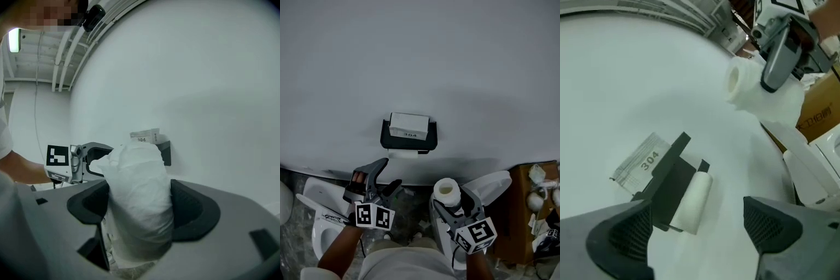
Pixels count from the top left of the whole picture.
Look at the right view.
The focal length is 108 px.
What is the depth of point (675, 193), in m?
0.230
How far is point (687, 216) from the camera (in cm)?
14.7
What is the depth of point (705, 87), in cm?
59.2
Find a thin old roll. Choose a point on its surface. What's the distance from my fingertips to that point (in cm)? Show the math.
Where the fingertips would meet: pixel (706, 196), depth ≈ 11.0 cm
Thin old roll: pixel (690, 203), depth ≈ 15.9 cm
Ahead = object depth - fingertip depth = 15.9 - 11.0 = 4.9 cm
Right of the fingertips ≈ -2.2 cm
Down from the fingertips ≈ 3.7 cm
Distance = √(ahead² + right² + down²) = √(4.9² + (-2.2)² + 3.7²) = 6.5 cm
